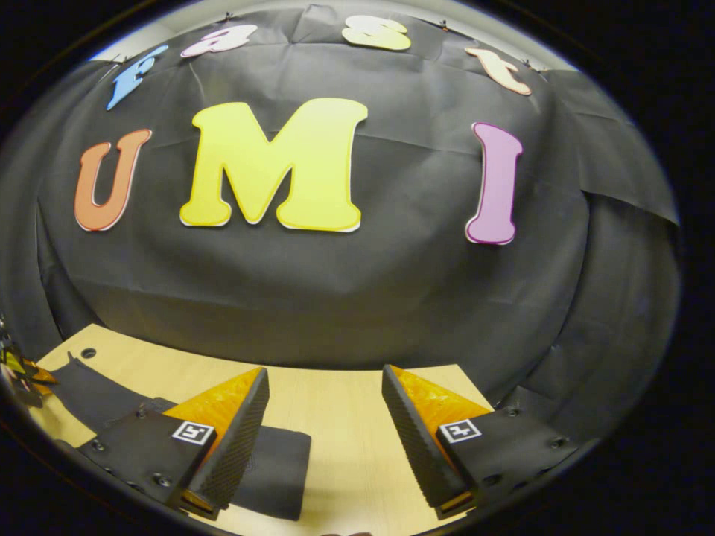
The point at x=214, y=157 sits 36 cm from the camera.
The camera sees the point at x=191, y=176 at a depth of 37 cm.
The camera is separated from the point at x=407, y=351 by 54 cm.
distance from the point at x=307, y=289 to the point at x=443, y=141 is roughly 45 cm
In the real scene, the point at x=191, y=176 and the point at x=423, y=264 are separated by 52 cm, point to point.
